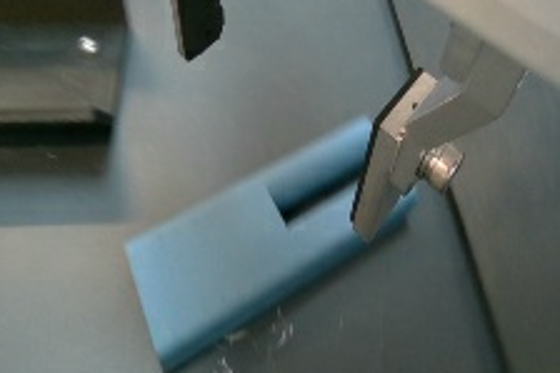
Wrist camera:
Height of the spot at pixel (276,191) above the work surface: 1.7 centimeters
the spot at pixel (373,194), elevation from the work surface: 8.8 centimeters
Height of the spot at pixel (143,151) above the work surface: 0.0 centimeters
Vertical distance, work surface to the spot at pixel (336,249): 1.7 centimeters
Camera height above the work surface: 18.6 centimeters
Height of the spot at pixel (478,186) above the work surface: 1.8 centimeters
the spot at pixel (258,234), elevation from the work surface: 1.9 centimeters
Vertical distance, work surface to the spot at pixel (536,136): 4.4 centimeters
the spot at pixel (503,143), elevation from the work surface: 3.3 centimeters
